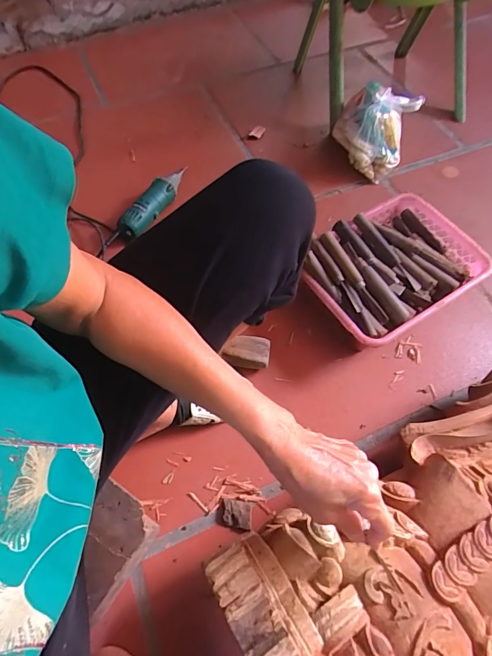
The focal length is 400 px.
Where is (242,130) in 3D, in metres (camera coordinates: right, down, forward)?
(-0.009, -0.507, 1.024)

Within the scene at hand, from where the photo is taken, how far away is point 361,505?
32.8 cm

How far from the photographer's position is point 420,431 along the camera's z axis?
54.9 cm

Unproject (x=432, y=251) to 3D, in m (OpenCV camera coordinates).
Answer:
(0.350, -0.145, 0.751)

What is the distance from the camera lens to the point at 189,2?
1202mm

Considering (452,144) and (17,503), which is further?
(452,144)

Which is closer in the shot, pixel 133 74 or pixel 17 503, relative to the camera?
pixel 17 503

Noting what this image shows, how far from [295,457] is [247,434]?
0.045 meters

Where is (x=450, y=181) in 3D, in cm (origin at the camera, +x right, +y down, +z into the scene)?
(49.0, -35.1, 95.7)

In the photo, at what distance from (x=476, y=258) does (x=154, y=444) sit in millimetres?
663

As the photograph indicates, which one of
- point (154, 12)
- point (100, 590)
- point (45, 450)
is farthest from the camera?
point (154, 12)

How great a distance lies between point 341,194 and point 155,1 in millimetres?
798

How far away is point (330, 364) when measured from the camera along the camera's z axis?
27.87 inches

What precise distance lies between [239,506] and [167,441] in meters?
0.148

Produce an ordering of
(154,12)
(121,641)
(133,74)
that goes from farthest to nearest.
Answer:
(154,12)
(133,74)
(121,641)

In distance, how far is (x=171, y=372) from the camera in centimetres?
35.2

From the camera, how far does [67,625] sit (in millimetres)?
325

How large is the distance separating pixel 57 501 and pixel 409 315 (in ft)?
1.935

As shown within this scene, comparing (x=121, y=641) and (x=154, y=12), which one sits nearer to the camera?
(x=121, y=641)

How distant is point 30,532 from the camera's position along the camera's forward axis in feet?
0.893

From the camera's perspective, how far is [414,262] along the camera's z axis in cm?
74.3

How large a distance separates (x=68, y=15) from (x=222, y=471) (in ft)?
3.919

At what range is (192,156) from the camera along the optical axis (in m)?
1.006
